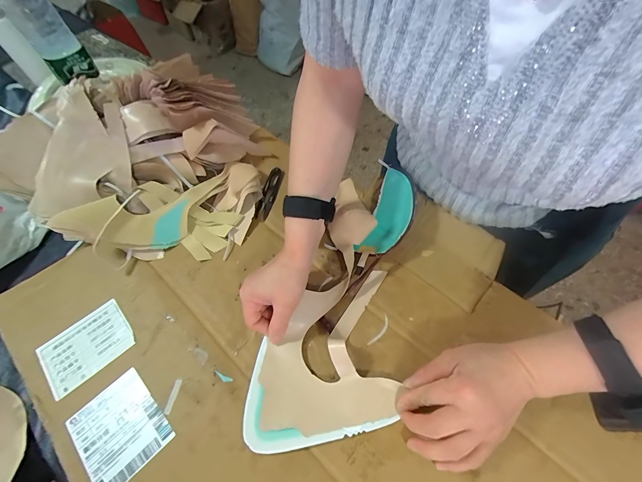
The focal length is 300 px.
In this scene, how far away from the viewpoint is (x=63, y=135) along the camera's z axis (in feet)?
1.372

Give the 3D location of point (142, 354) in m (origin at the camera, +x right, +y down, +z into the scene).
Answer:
(-0.217, 0.138, 0.369)

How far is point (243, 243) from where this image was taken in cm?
45.5

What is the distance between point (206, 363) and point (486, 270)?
37.0 centimetres

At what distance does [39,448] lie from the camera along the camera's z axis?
32.4 centimetres

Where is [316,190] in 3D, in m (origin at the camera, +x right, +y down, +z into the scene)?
(-0.005, -0.057, 0.347)

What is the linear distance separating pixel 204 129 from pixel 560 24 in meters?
0.431

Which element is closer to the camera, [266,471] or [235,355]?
[266,471]

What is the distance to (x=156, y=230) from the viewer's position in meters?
0.443

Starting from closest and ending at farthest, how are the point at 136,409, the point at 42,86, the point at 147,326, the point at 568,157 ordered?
the point at 568,157 → the point at 136,409 → the point at 147,326 → the point at 42,86

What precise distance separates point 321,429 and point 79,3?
198.4 cm

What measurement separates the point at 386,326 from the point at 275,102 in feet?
5.687

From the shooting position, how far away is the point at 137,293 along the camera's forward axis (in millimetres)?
424

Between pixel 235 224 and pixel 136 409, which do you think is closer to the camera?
pixel 136 409

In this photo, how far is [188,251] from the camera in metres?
0.452

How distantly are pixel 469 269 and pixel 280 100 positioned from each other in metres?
1.734

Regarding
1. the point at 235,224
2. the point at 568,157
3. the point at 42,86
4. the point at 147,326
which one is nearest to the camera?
the point at 568,157

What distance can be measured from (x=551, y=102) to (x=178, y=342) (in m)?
0.417

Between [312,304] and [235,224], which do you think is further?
[235,224]

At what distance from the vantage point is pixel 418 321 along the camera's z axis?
37.8 cm

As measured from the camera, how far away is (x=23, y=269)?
1.433 ft

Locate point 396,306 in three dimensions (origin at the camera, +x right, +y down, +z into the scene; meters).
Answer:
(0.097, 0.084, 0.390)

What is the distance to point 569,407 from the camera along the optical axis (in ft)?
1.039
